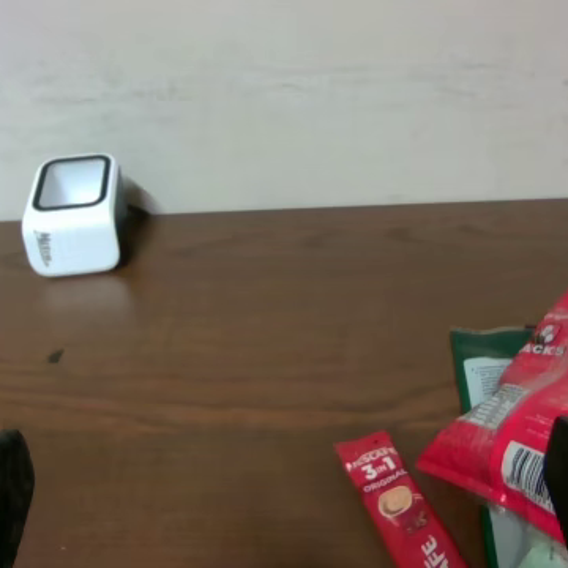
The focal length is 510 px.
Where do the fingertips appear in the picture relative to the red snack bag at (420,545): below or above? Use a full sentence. The fingertips appear above the red snack bag at (420,545) in the picture.
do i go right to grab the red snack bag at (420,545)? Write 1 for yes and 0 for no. 1
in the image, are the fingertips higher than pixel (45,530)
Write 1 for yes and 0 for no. 1.
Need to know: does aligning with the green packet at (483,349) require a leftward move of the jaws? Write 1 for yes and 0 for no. 0
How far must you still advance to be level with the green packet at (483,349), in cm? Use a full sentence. The gripper's remaining advance to be level with the green packet at (483,349) is 25cm.
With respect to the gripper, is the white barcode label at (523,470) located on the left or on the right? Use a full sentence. Aligning the TCP with the white barcode label at (523,470) requires a shift to the right.
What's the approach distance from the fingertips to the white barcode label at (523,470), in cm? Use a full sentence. In the pointing direction, the distance still to close between the jaws and the white barcode label at (523,470) is 10cm.
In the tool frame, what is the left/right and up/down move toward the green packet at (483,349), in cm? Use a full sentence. In the end effector's frame, pointing the fingers straight at the green packet at (483,349) calls for a shift of 15cm right and 13cm down.
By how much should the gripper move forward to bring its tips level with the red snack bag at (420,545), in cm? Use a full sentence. Looking down the gripper's axis, the fingertips are behind the red snack bag at (420,545) by 9cm.
